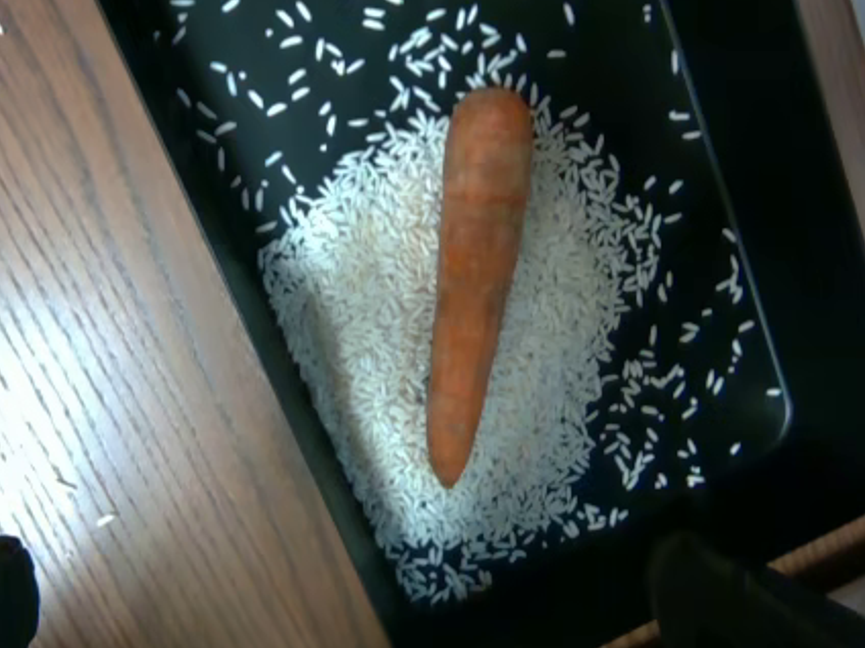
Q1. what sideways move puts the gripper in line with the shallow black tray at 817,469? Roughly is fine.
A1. 18 centimetres right.

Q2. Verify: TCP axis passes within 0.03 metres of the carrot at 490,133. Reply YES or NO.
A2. NO

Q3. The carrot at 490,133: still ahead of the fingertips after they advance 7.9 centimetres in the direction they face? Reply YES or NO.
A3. YES

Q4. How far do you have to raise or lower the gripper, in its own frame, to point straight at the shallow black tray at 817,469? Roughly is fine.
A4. The gripper should go 8 centimetres down.

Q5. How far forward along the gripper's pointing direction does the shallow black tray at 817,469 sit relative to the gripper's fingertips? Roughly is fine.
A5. Looks like 13 centimetres.

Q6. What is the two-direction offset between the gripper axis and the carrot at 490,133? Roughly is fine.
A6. You'd move 5 centimetres right and 4 centimetres up.

